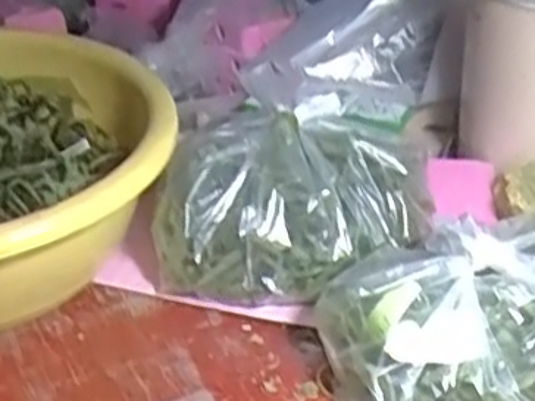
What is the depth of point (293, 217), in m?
0.39
